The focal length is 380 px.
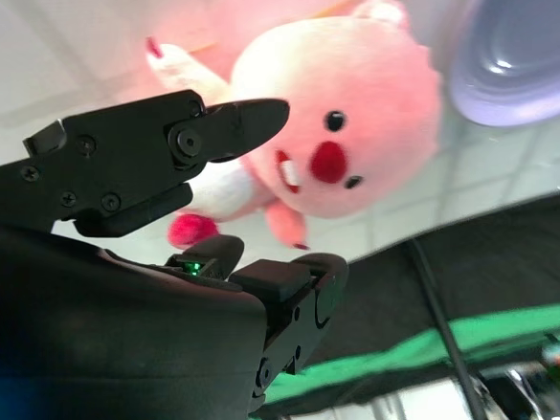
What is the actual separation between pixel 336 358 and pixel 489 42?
2.046 feet

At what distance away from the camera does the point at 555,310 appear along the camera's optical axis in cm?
76.2

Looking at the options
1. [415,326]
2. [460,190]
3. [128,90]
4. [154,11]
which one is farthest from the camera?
[415,326]

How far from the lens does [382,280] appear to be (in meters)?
0.772

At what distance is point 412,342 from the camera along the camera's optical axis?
71.7cm

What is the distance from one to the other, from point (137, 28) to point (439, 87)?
22.1 cm

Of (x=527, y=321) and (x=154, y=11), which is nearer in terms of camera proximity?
(x=154, y=11)

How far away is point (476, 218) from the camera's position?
81.2cm

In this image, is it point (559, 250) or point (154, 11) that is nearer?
point (154, 11)

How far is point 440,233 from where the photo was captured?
0.804 meters

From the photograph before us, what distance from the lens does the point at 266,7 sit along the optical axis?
0.692 ft

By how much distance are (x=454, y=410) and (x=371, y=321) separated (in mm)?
961

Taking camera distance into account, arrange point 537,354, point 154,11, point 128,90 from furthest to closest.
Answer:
1. point 537,354
2. point 128,90
3. point 154,11

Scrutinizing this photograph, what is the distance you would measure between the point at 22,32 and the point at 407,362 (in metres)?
0.846

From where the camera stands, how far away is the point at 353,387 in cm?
96.1

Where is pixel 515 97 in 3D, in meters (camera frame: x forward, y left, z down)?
(0.298, -0.187, -0.090)

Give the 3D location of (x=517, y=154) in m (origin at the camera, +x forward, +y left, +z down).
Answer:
(0.401, -0.253, -0.059)

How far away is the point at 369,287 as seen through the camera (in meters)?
0.774

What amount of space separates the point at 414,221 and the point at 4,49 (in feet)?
1.445

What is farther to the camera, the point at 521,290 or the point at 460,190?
the point at 521,290

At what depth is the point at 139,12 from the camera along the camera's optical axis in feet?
0.647

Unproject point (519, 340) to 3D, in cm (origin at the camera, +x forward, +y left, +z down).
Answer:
(111.4, -71.3, 38.8)

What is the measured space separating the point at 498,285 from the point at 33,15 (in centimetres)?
83.6
